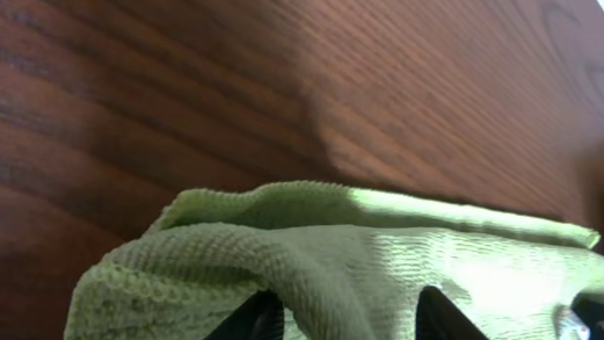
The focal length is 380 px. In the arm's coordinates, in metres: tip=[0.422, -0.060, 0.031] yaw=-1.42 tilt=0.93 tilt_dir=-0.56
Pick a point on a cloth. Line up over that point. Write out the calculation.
Cloth: pixel (337, 245)
Where the gripper would land: (343, 304)
Offset right in the picture ≈ 0.018 m
Offset up in the picture ≈ 0.014 m
Picture right, in the arm's axes = (cos(yaw), sin(yaw)) = (cos(-1.42), sin(-1.42)) = (0.150, -0.989)
Picture up, in the arm's axes = (-sin(yaw), cos(yaw)) = (0.989, 0.150)
Move = offset right × picture right + offset up × picture up = 0.018 × (0.150, -0.989) + 0.014 × (0.989, 0.150) = (0.017, -0.016) m
Goal = tip + move = (0.422, -0.060) + (0.017, -0.016) = (0.439, -0.076) m
Length of the move = √(0.017² + (-0.016)²) = 0.023 m
Lined up already (within 0.02 m)? 0.023 ≥ 0.02, so no
